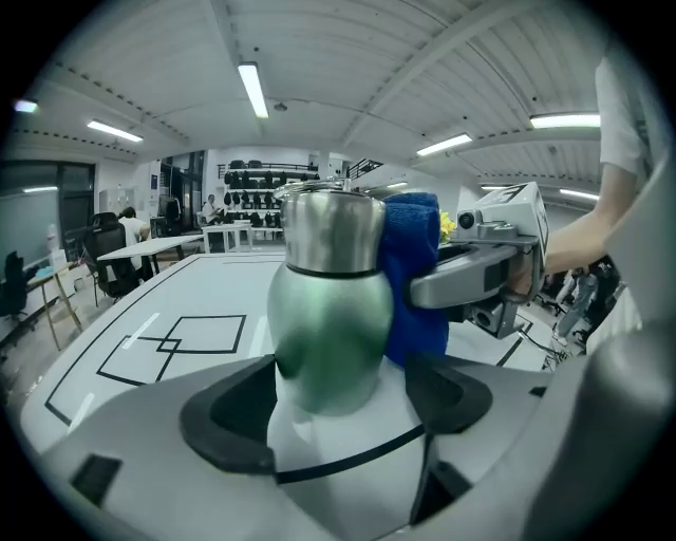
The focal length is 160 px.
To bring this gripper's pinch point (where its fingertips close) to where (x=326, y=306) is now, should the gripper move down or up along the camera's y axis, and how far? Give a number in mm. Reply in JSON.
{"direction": "up", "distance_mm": 38}

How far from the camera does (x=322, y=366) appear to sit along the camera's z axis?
86 mm

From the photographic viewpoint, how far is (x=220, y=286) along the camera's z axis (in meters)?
0.250

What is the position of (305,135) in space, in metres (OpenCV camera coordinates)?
(-0.786, -3.152, 2.935)

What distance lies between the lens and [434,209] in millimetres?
78

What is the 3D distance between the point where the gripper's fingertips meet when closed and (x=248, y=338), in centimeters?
11.7

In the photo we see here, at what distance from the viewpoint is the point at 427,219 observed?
77mm

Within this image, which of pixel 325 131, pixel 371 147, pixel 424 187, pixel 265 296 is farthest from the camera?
pixel 424 187

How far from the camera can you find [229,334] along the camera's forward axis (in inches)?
5.97

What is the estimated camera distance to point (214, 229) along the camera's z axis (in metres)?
1.943

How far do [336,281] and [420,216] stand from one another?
0.190ft

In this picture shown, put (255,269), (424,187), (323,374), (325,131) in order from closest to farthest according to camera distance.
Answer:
(323,374) → (255,269) → (325,131) → (424,187)

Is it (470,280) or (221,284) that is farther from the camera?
(221,284)

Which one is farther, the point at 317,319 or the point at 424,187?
the point at 424,187

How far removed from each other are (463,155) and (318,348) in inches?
168.17

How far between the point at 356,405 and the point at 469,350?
0.161m

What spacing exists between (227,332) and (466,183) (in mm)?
5501

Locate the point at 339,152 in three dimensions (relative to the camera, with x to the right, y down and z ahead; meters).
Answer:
(-0.012, -2.873, 3.260)

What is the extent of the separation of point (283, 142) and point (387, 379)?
4.337 m

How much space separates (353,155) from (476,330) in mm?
4295

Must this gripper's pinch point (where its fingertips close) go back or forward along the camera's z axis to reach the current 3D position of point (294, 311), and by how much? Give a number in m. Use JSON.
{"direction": "back", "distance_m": 0.031}

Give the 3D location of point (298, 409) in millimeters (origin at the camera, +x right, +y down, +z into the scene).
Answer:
(-35, 115, 107)

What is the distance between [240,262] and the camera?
1.271ft

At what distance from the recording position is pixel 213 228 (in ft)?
6.331

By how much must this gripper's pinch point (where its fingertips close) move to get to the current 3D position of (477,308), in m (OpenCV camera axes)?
(0.135, -0.017, 0.023)

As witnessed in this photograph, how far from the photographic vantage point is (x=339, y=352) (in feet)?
0.265

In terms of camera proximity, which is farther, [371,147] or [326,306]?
[371,147]
